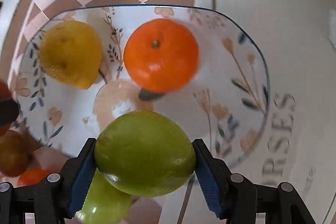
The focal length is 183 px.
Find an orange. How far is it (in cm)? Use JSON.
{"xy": [161, 55], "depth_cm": 12.7}
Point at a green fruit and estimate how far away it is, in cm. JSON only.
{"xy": [146, 152], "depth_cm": 9.1}
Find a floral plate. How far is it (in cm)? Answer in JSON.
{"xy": [249, 60], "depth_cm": 14.1}
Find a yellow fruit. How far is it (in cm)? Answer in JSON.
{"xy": [71, 54], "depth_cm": 13.8}
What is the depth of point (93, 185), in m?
0.143
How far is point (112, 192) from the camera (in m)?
0.141
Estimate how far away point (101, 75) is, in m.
0.188
